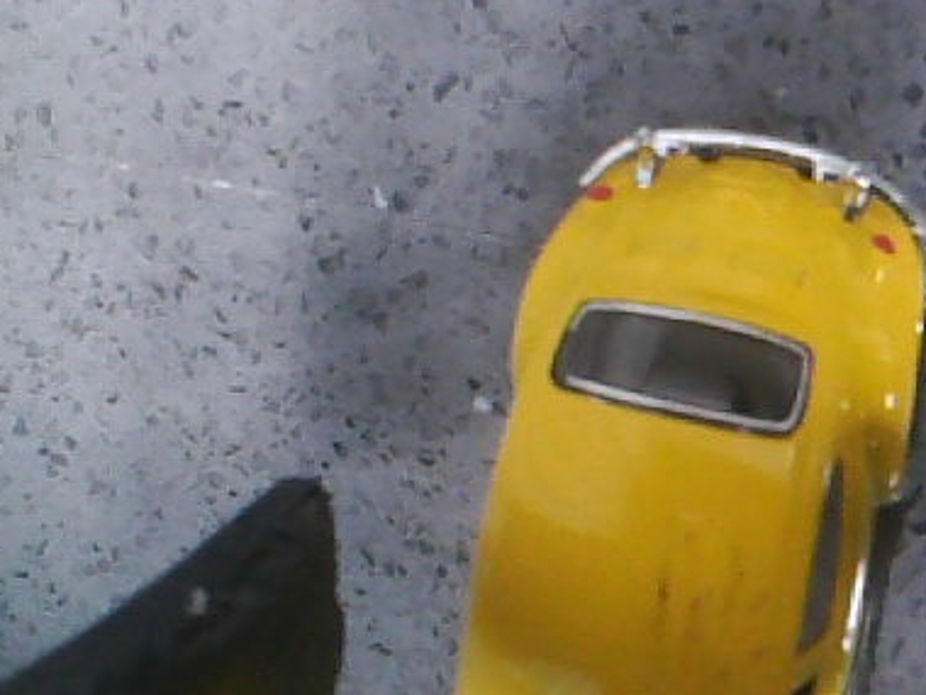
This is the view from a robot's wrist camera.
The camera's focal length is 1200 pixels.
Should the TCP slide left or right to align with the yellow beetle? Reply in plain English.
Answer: Easy: right.
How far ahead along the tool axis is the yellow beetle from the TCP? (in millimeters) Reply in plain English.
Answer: Roughly 16 mm ahead of the tips.
